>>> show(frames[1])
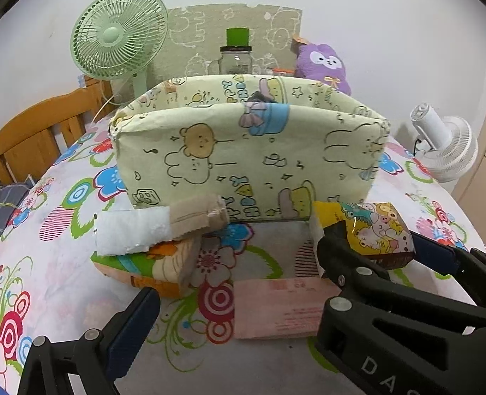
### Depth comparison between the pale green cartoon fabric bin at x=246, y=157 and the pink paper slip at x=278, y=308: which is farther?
The pale green cartoon fabric bin.

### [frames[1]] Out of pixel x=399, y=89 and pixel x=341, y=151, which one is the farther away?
Pixel x=399, y=89.

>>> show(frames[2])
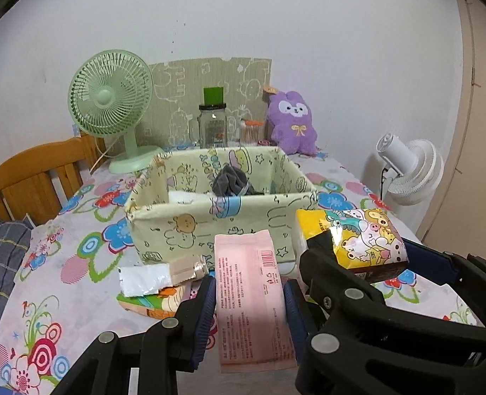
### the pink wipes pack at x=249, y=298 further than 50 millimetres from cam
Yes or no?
Yes.

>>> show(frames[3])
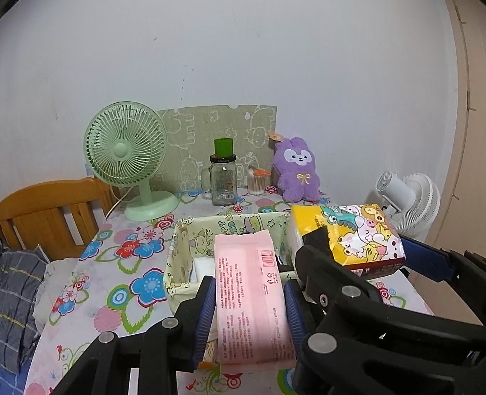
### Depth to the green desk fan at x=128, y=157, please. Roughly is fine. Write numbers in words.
Four hundred fifty millimetres.

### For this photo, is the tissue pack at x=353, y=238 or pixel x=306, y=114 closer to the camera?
The tissue pack at x=353, y=238.

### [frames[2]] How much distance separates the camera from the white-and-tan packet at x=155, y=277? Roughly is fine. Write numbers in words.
One hundred ninety-one millimetres.

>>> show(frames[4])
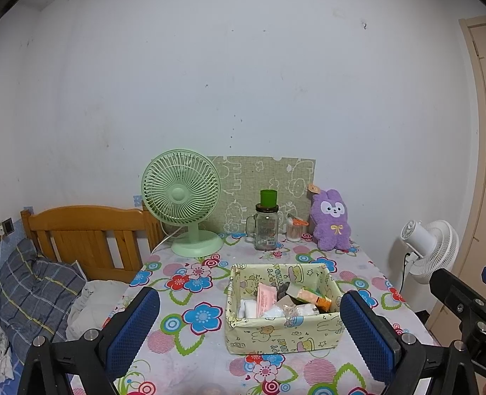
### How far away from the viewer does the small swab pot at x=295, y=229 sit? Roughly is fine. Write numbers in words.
Seven hundred thirty-three millimetres.

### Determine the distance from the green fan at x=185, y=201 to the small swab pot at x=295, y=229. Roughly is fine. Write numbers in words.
Three hundred ninety millimetres.

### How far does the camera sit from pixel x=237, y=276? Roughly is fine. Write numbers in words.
Four hundred sixteen millimetres.

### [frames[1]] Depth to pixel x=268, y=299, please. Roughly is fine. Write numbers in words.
One hundred twenty-three millimetres.

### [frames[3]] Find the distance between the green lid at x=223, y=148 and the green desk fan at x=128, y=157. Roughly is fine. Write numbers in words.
Two hundred fifty-one millimetres.

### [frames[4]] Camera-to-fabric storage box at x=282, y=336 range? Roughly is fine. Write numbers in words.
Two hundred eighty-five millimetres.

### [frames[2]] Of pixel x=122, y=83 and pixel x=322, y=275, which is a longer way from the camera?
Pixel x=122, y=83.

